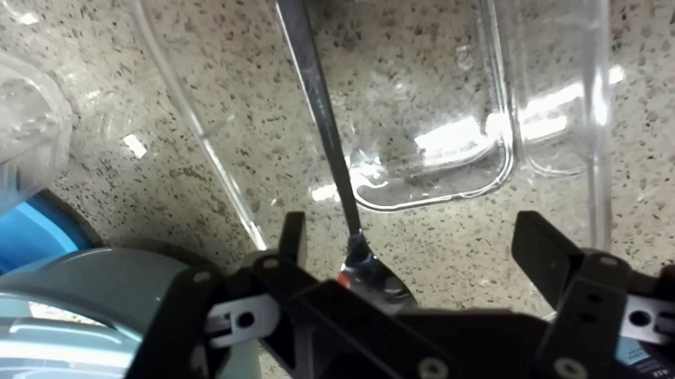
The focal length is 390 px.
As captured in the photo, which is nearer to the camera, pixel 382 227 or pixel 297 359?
pixel 297 359

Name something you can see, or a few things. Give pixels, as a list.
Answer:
- metal spoon (328, 126)
- clear plastic container (508, 121)

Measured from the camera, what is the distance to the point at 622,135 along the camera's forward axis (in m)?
0.19

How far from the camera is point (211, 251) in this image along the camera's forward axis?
0.29 meters

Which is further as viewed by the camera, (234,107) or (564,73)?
(234,107)

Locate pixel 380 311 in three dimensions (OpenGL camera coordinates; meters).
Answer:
(0.009, -0.028, -0.089)

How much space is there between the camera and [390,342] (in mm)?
77

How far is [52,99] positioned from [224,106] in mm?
108

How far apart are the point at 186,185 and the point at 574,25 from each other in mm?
234

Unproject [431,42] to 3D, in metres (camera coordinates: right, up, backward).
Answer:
(0.043, 0.070, -0.184)

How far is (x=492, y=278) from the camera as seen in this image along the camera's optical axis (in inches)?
9.95

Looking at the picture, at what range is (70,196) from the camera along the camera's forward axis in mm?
284

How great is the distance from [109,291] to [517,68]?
0.24m

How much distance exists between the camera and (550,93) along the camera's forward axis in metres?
0.19

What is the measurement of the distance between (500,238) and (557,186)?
0.147 feet

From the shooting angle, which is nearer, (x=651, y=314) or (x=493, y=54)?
(x=651, y=314)

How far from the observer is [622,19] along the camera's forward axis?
165mm

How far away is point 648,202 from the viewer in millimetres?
206
